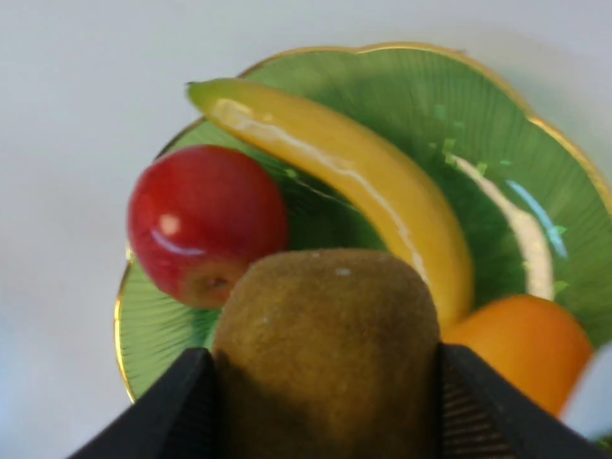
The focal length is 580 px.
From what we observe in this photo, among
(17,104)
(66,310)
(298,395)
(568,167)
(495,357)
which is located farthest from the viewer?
(17,104)

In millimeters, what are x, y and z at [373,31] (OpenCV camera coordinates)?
(39, -115, 338)

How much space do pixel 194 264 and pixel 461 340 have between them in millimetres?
115

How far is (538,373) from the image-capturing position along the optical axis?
20.6cm

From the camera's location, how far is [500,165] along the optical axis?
0.266 m

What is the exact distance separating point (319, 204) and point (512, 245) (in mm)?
97

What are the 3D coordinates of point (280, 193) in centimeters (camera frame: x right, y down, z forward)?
(-1.3, -1.8, 28.2)

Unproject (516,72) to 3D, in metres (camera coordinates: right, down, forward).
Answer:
(0.109, -0.081, 0.303)

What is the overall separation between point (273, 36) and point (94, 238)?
6.58 inches

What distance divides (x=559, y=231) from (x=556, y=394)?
80mm

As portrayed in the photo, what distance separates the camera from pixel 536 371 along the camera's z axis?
0.206 m

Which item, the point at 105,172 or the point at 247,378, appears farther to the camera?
the point at 105,172

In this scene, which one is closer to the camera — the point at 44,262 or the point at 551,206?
the point at 551,206

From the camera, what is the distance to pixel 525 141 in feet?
0.824

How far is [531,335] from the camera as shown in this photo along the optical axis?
214mm

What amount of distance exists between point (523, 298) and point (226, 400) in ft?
0.524

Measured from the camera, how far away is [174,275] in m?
0.251

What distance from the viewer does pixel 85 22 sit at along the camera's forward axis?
411mm

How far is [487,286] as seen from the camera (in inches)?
10.59

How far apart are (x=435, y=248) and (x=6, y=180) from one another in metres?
0.303

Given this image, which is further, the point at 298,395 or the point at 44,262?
the point at 44,262

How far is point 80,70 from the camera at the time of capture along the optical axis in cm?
40.0

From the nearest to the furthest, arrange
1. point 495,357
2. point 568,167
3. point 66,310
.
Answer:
1. point 495,357
2. point 568,167
3. point 66,310
